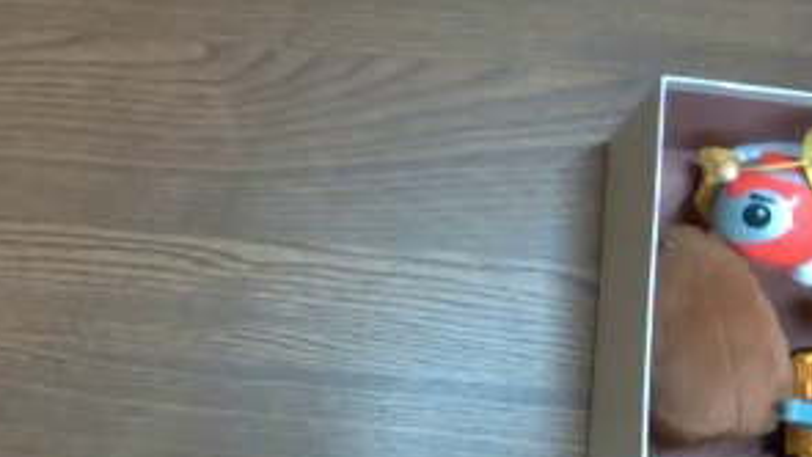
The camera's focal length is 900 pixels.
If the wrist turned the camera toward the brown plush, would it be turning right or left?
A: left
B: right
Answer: B
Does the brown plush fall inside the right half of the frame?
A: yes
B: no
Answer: A
